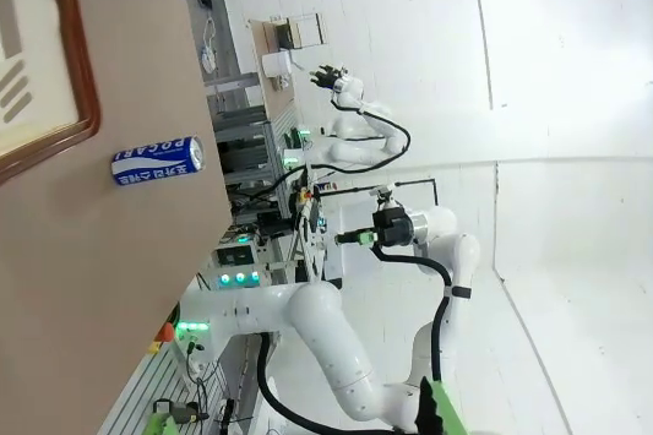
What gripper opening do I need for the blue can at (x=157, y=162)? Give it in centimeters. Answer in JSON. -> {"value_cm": 4.8}
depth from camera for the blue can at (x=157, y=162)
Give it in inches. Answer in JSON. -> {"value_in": 23.2}
